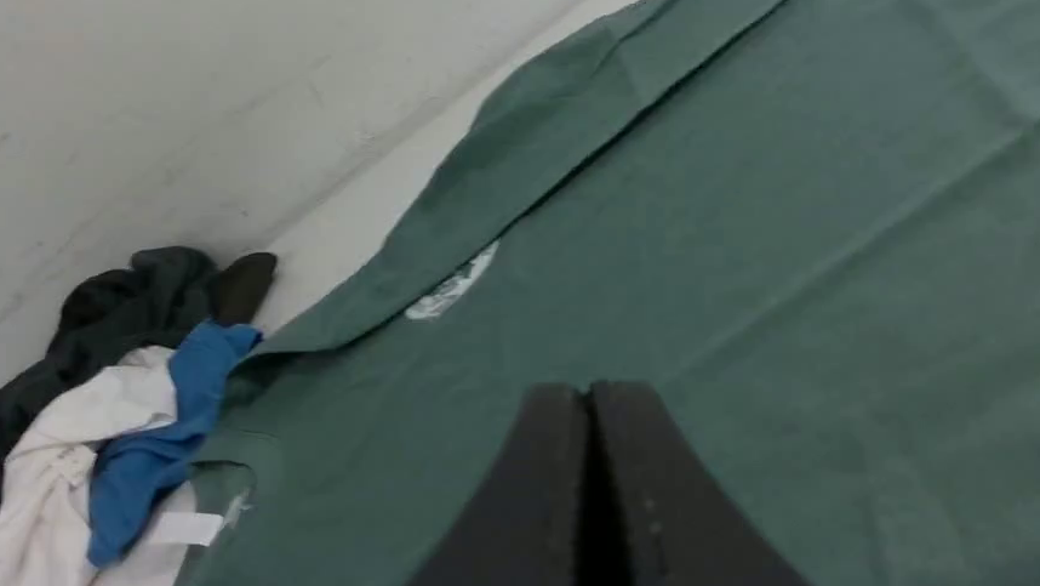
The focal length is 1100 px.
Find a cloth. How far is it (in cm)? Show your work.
Position in the image: (144, 460)
Endpoints: (91, 534), (247, 325)
Apparent size = sqrt((247 - 91)**2 + (534 - 325)**2) = 261 px
Real size ~ 17.2 cm
Distance = focal length * real size / apparent size = 1100 * 17.2 / 261 = 72.5 cm
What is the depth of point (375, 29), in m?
0.854
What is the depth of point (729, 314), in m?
0.441
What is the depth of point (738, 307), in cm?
43.8
